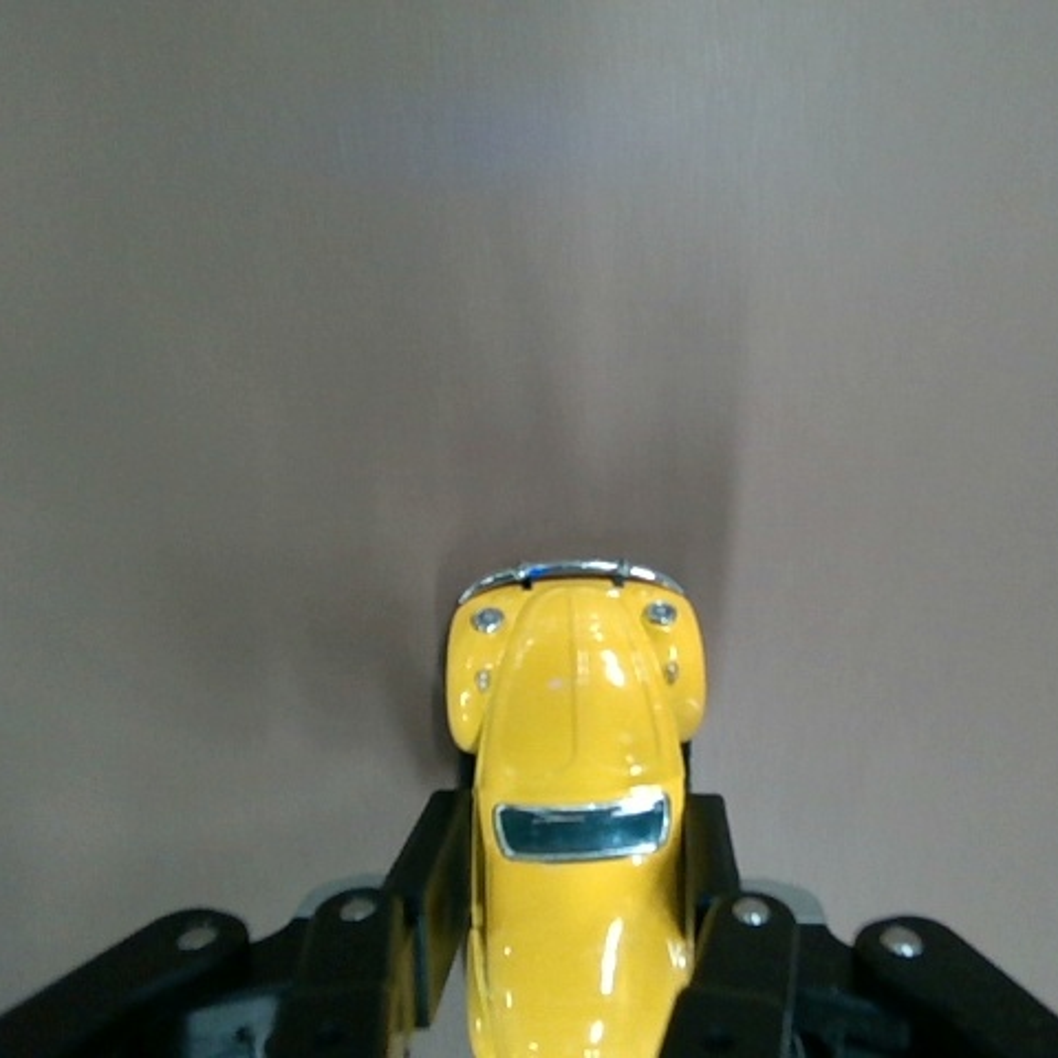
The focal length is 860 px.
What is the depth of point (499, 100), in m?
0.140
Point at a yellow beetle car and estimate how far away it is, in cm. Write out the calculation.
Location: (576, 662)
Edges: (474, 808), (682, 808)
Span in pixels = 682 - 474 = 208 px
Actual span ≈ 3.3 cm
Depth = focal length * actual span / span in pixels = 860 * 3.3 / 208 = 13.6 cm
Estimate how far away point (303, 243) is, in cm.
13.9
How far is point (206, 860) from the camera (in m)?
0.151
